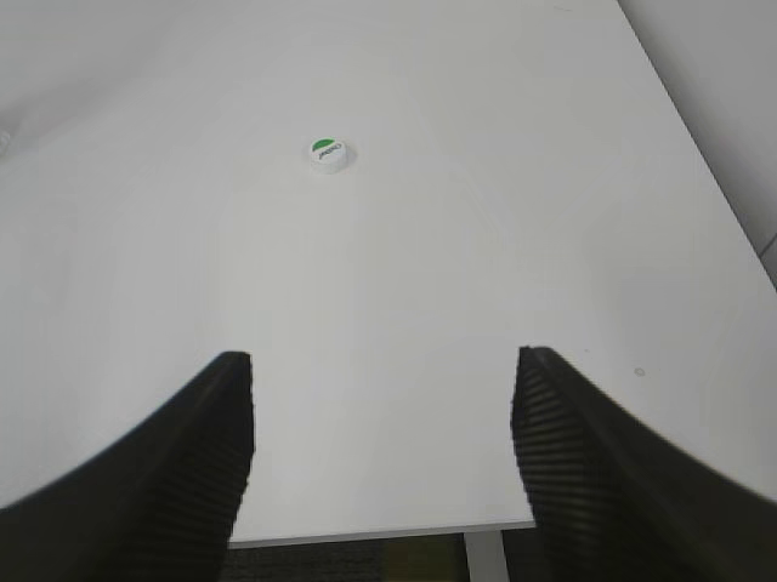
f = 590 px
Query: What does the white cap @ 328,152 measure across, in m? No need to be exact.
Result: 0.03 metres
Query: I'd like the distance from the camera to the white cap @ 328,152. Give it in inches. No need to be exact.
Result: 21 inches
